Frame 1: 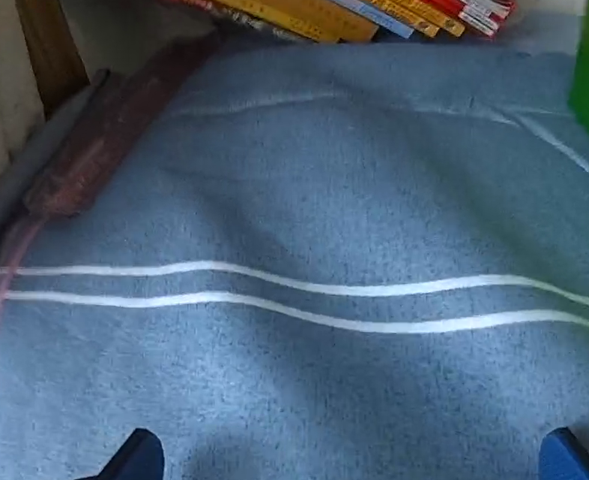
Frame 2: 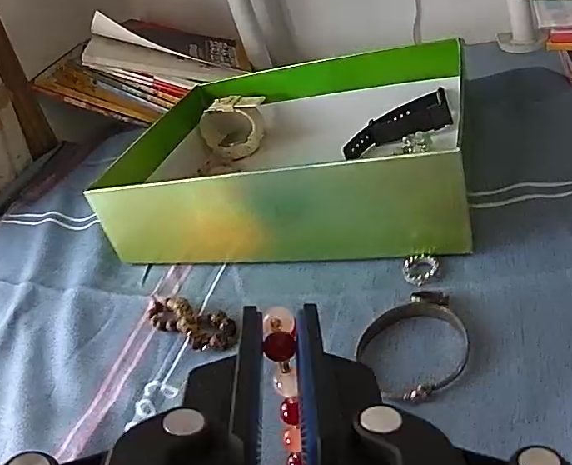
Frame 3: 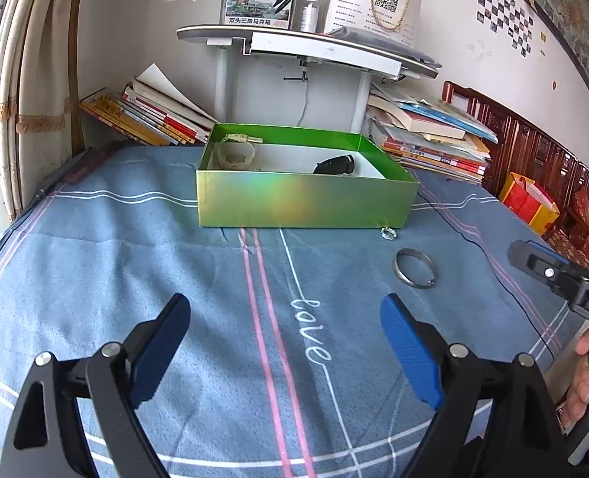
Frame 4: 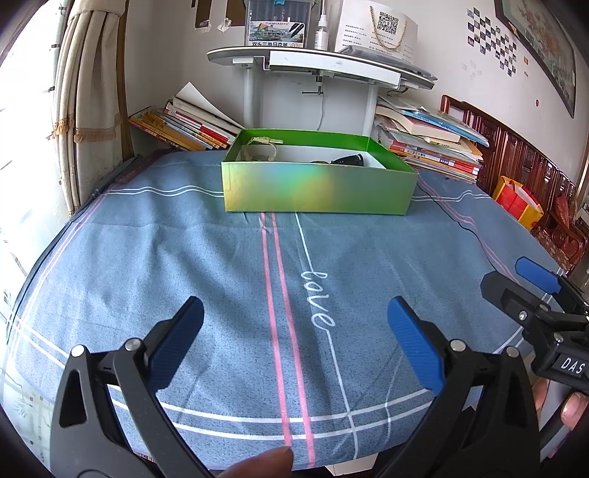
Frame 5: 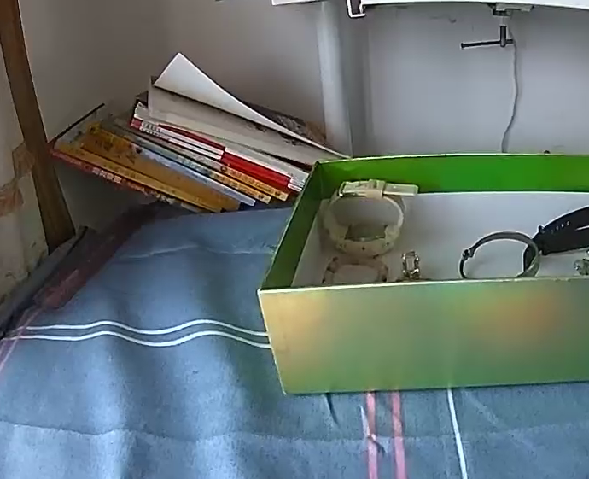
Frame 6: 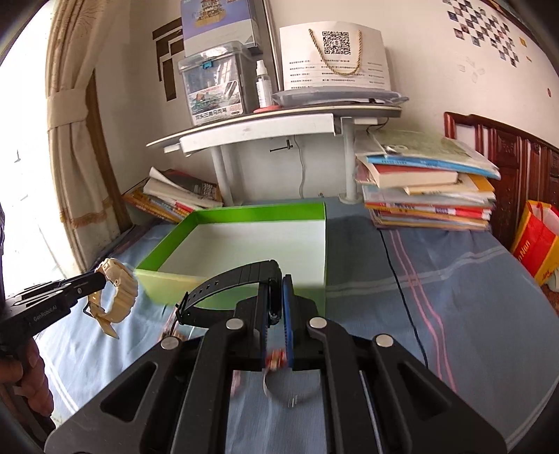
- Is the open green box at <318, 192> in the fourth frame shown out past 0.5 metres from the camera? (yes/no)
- No.
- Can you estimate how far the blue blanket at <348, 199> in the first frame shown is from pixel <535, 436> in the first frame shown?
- Straight line: 0.107 metres.
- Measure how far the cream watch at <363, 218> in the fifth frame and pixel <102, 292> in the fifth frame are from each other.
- Approximately 0.241 metres.
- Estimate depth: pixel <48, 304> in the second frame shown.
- 0.392 metres, roughly.
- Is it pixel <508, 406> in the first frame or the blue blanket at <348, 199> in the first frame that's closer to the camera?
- The closer one is pixel <508, 406> in the first frame.
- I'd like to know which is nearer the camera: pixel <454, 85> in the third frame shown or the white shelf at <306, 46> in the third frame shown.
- Looks like the white shelf at <306, 46> in the third frame shown.
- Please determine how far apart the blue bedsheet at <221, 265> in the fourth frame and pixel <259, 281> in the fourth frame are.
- ~0.045 metres
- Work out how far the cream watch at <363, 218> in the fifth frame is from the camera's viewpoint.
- It's roughly 0.428 metres from the lens.
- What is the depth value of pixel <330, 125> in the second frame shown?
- I'd say 0.472 metres.
